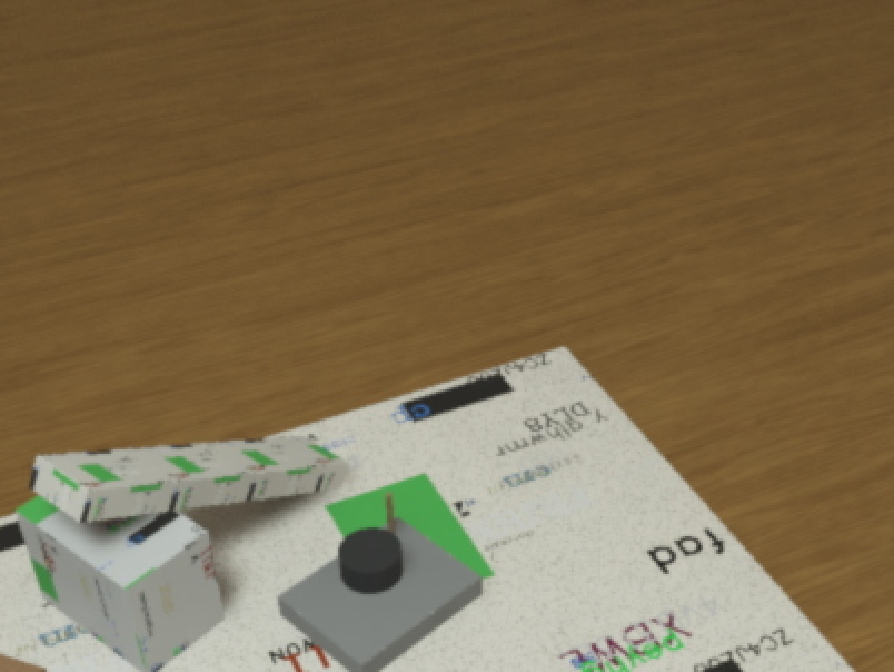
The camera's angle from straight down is 54°.
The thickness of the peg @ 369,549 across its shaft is 0.042 m.
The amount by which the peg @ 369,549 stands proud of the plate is 0.021 m.
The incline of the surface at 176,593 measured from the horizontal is 90°.
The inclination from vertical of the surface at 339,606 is 90°.
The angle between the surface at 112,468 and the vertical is 60°.
